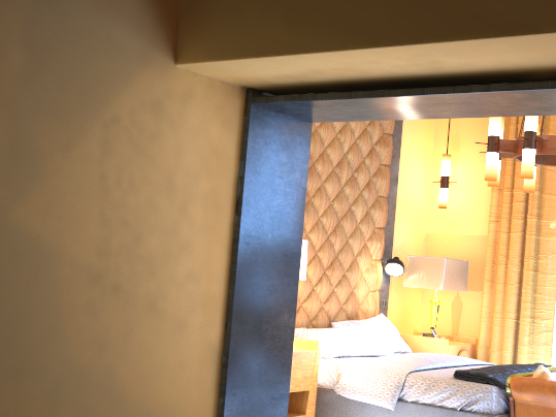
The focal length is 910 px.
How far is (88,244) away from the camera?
14.4 ft

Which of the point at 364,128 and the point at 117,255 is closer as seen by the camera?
the point at 117,255

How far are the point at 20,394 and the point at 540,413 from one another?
3.43 metres

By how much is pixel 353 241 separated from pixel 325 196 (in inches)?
23.1

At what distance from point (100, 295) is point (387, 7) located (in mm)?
1899

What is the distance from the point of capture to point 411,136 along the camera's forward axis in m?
8.94

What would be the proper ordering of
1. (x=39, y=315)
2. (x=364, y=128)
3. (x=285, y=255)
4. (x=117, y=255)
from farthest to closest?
(x=364, y=128) → (x=285, y=255) → (x=117, y=255) → (x=39, y=315)

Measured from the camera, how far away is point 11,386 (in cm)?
407

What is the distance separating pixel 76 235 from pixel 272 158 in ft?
4.67

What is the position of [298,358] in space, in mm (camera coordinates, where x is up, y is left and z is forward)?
(-1069, -147, 6489)

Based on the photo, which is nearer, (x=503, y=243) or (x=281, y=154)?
(x=281, y=154)

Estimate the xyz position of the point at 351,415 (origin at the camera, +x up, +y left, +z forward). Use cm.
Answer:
(-152, -54, 664)

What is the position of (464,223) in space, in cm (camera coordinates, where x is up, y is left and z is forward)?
(-15, -185, 897)

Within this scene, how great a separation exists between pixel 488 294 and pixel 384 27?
16.5 ft

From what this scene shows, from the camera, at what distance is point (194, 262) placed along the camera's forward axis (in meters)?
4.92

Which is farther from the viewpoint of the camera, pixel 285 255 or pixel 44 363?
pixel 285 255

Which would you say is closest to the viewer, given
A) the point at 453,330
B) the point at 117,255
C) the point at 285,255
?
the point at 117,255

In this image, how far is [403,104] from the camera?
15.6 ft

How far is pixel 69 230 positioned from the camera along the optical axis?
429 centimetres

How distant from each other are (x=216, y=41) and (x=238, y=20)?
170 millimetres

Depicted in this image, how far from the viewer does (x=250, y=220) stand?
521 cm

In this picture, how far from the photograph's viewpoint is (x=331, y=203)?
7.83 m

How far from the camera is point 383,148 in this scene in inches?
330
